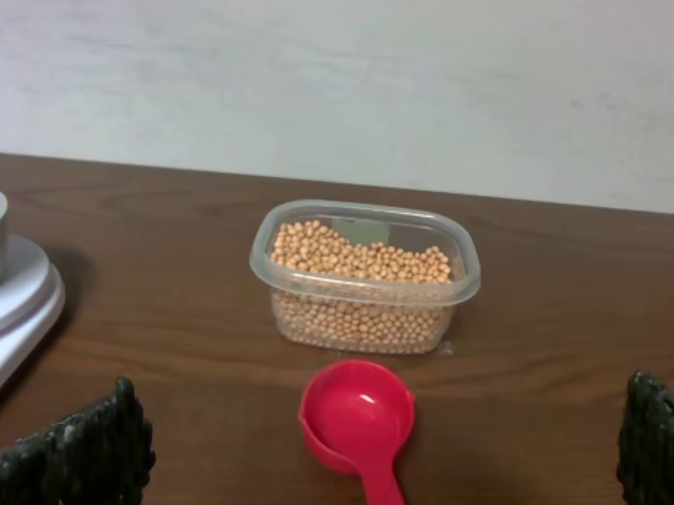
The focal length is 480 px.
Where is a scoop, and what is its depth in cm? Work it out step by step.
Pixel: (359, 418)
Endpoints: (307, 443), (404, 443)
Size in the image = 404 - 307 = 97 px
Physical size ≈ 5.3 cm
Distance = focal length · physical size / size in the image = 480 · 5.3 / 97 = 26.2 cm
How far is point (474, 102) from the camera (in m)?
0.578
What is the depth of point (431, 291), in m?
0.307
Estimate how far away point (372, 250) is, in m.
0.390
